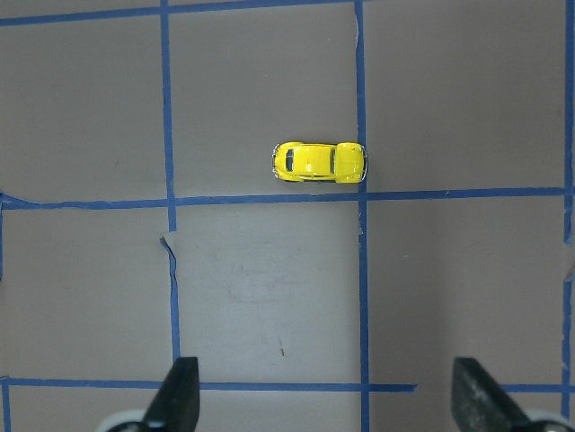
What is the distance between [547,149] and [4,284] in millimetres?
706

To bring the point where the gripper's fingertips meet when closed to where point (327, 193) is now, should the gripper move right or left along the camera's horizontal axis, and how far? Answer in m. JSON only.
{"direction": "right", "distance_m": 0.033}

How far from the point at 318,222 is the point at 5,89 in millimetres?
436

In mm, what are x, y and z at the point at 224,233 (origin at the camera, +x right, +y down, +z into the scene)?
(-85, 23, 523)

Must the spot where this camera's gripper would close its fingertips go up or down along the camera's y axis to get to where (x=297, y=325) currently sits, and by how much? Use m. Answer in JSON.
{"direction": "down", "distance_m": 0.080}

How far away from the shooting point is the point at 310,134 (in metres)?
0.511

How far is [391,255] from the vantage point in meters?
0.511

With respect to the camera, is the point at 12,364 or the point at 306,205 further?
the point at 12,364

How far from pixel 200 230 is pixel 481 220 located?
13.58 inches

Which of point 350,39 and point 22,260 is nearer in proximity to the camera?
point 350,39

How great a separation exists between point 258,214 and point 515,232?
1.027ft

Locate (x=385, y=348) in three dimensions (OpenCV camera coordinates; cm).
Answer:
(11.8, 16.6, 51.8)

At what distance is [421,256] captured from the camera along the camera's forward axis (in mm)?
509

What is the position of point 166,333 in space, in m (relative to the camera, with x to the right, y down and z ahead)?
(-0.161, 0.152, 0.535)

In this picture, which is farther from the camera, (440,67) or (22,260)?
(22,260)

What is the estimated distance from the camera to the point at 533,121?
1.617 ft

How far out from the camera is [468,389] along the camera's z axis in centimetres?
13.2

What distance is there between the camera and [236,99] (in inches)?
20.21

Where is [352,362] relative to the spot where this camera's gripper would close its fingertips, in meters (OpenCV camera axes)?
(0.065, 0.126, 0.361)

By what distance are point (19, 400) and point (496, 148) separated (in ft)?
2.282

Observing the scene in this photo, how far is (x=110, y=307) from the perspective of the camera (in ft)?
1.766

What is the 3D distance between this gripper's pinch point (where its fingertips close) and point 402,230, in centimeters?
37.2

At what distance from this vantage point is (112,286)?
536mm

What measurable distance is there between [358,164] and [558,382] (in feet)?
1.195

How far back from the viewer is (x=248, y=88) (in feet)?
1.679
